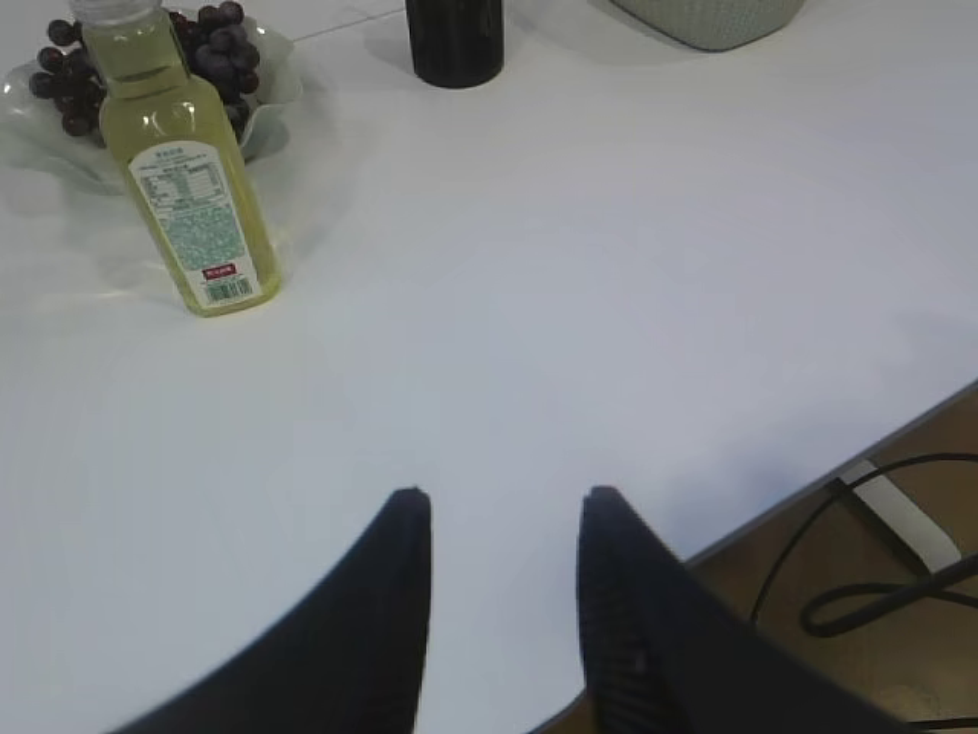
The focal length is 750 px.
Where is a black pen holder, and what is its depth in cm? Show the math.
Position in the image: (454, 37)
Opposite edges: (410, 45), (503, 45)
Size in the image = 503 - 410 = 93 px
Actual size ≈ 7.8 cm
Distance = focal length · actual size / size in the image = 750 · 7.8 / 93 = 62.9 cm
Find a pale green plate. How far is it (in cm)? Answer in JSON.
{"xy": [283, 95], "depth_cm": 56.1}
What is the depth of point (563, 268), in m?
0.496
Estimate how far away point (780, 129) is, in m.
0.589
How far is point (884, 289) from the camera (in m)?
0.476
